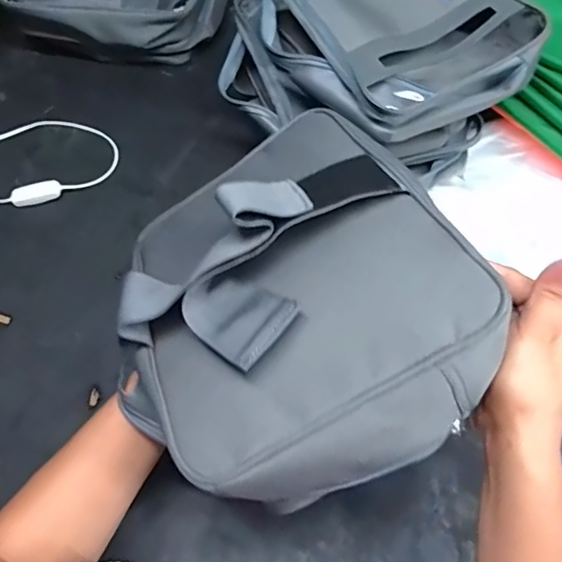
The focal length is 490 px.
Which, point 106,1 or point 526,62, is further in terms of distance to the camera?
point 106,1

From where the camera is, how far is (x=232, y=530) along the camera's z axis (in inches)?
17.28

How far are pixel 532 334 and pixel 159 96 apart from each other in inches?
22.44

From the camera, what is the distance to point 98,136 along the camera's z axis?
63.3 cm

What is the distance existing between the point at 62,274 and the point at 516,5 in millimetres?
573

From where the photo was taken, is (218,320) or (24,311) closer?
(218,320)

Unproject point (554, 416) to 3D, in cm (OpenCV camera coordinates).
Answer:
(14.9, 7.3, 27.7)

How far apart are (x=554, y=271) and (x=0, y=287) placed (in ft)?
1.788

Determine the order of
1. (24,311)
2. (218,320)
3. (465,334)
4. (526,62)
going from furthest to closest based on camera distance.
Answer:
(24,311) → (526,62) → (218,320) → (465,334)

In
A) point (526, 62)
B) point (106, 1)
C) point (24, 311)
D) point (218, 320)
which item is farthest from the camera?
point (106, 1)

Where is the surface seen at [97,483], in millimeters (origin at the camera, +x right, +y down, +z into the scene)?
(-130, 142, 354)

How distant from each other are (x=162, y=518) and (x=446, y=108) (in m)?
0.464

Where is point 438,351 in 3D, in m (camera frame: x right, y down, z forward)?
(0.085, 0.038, 0.272)

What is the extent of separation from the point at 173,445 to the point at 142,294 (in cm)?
10.2

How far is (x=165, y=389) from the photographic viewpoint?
0.318 metres

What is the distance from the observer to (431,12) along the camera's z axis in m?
0.504

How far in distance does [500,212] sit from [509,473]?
0.336 metres

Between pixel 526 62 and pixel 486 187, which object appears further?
pixel 486 187

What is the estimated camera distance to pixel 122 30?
0.623m

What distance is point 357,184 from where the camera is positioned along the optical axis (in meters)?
0.324

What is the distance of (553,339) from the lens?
27.7 cm

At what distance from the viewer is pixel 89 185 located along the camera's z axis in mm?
599

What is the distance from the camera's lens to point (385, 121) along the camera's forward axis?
1.556 feet
